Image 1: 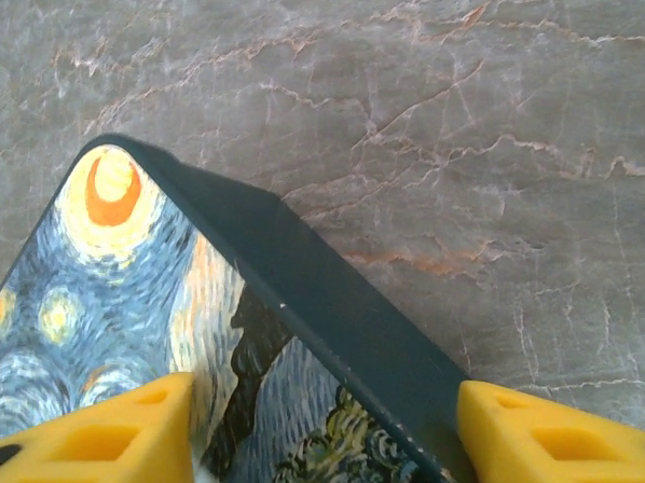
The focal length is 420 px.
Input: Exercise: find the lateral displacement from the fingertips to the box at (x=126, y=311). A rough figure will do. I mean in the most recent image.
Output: left: 5 cm
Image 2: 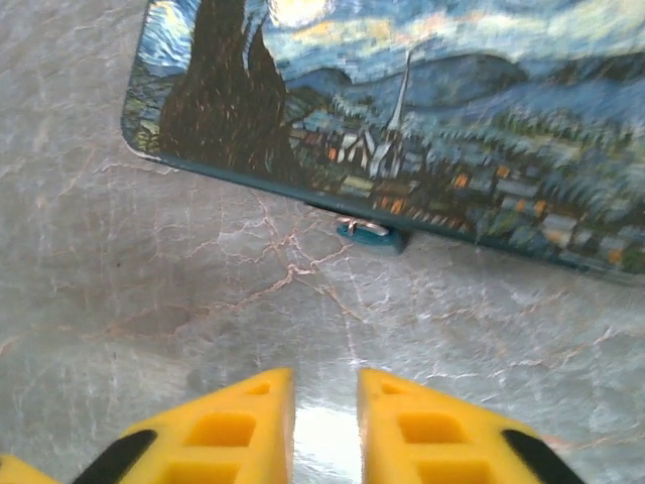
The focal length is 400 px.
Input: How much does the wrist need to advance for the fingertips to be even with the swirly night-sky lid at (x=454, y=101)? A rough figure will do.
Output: 4 cm
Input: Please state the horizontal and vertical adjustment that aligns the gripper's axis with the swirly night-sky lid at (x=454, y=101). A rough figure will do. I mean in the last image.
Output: right: 3 cm, up: 6 cm
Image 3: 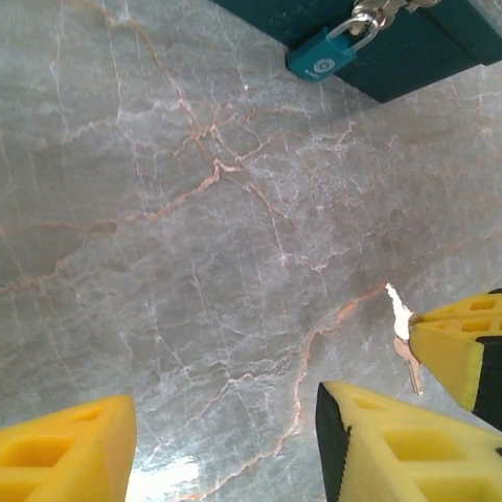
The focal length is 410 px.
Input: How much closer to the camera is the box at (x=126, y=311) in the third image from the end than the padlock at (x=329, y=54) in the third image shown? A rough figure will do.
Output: 10 cm
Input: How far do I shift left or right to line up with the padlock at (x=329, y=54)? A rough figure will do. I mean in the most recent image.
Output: right: 5 cm
